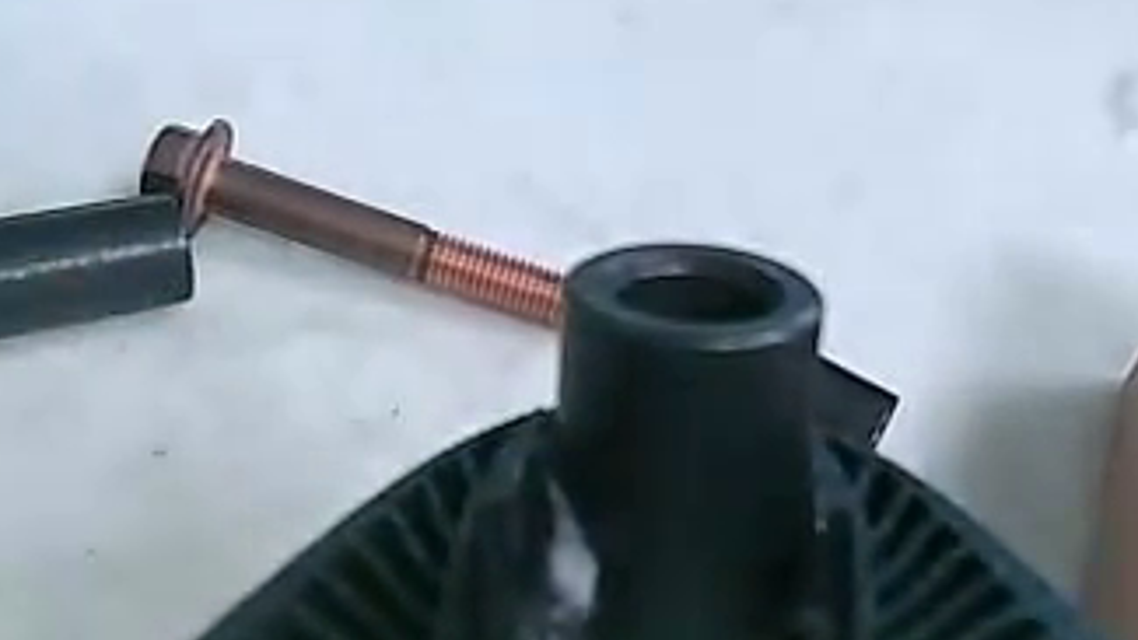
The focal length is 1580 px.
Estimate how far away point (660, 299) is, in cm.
12.9
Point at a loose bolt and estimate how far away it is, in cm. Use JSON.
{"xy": [334, 222], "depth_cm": 26.1}
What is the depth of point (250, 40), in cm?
29.4
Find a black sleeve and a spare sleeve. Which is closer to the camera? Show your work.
Black sleeve: pixel (691, 403), depth ≈ 11.6 cm
Spare sleeve: pixel (64, 264), depth ≈ 23.6 cm
Compare the depths: 11.6 < 23.6
Closer to the camera: black sleeve
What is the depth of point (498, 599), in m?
0.119
